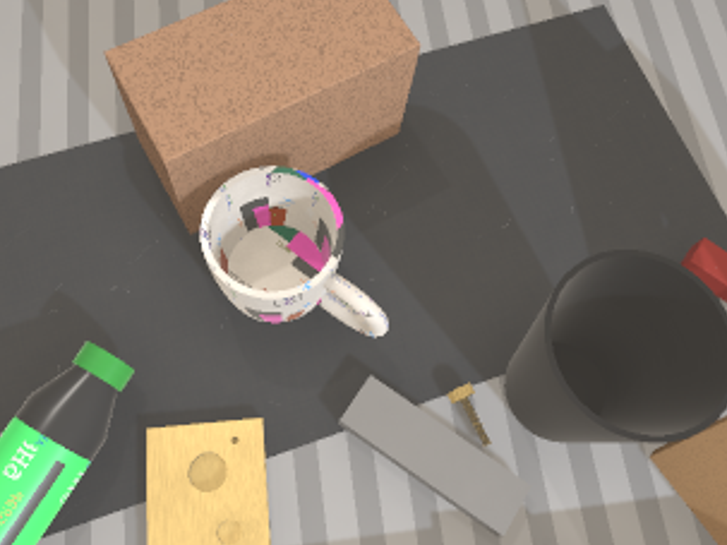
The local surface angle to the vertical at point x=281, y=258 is 90 deg.
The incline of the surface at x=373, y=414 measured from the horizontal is 0 deg.
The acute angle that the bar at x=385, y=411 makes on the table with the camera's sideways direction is 34 deg.
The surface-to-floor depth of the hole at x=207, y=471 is 0.6 cm.
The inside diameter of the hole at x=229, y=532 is 1.3 cm.
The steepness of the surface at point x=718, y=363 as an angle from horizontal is 83 deg.
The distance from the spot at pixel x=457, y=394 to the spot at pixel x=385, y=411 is 4.2 cm.
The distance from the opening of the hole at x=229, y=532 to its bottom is 0.5 cm.
